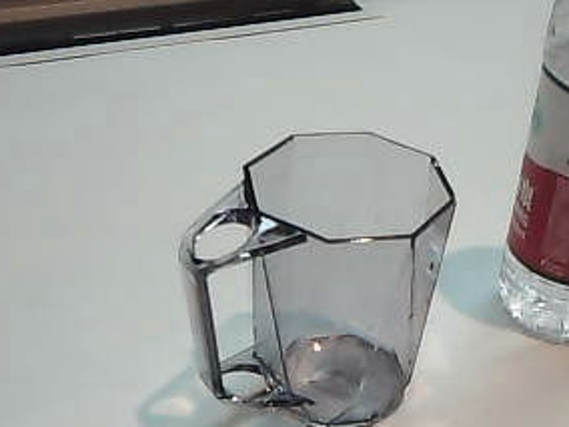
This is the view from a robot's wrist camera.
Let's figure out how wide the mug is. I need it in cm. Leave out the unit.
9.8
